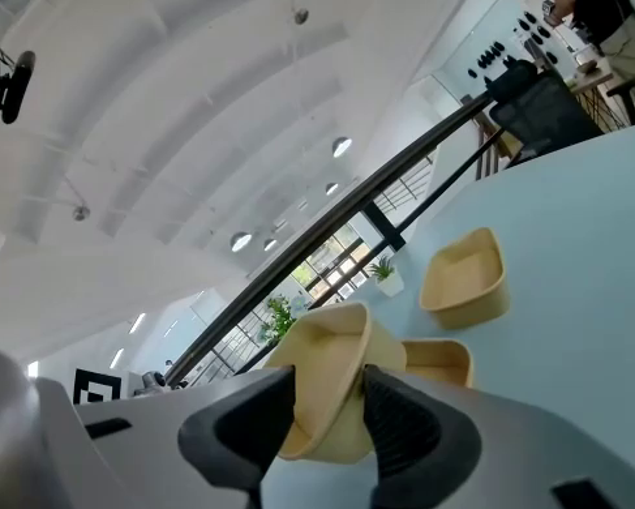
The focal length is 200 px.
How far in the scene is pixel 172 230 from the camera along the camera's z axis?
386.0cm

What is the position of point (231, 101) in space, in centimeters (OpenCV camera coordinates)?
(-142.2, -251.0, 268.8)

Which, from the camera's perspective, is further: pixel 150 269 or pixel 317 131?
pixel 317 131

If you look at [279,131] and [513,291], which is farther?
[279,131]

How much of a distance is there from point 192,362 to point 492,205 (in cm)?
119.8

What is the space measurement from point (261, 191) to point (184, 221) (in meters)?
2.12

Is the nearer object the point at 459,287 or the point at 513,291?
the point at 513,291

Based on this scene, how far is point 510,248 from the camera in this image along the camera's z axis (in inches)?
8.88

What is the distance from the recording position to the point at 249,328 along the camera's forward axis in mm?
4821

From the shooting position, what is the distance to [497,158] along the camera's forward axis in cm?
221.2

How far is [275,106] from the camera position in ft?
11.07

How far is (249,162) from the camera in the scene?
4156 mm

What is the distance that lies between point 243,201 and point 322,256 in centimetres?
339.4

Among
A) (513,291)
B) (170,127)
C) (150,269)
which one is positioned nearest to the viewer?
(513,291)

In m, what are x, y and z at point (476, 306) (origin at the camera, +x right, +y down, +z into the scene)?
(0.171, 0.053, 0.170)

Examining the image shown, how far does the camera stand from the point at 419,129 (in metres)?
3.61

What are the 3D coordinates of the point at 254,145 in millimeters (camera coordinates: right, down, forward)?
(-1339, -2318, 3871)

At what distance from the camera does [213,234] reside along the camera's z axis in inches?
197.15

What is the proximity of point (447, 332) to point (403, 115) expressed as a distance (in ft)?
16.02

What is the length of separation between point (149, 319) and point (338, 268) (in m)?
6.09

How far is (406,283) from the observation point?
40.5cm

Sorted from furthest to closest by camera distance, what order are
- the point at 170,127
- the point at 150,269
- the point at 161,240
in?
the point at 161,240 → the point at 150,269 → the point at 170,127

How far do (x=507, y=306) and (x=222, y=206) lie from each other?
5.23 meters
